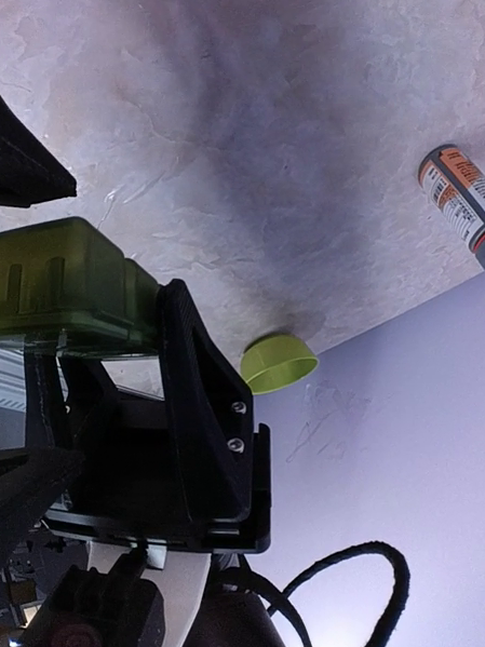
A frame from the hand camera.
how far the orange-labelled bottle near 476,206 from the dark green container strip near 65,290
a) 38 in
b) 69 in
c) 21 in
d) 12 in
d
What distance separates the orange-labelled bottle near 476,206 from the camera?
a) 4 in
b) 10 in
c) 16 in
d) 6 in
b
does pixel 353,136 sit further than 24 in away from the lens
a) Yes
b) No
b
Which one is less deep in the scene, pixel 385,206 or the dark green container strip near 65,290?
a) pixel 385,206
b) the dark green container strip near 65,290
b
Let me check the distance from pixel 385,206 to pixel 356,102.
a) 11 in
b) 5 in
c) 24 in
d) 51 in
b
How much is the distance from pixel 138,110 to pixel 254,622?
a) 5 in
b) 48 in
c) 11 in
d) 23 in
c
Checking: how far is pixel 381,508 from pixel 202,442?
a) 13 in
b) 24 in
b
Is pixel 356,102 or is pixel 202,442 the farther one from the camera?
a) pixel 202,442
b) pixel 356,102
b
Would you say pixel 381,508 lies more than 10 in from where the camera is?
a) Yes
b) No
a
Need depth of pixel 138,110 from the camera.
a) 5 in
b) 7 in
b
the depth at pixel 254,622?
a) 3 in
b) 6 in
b
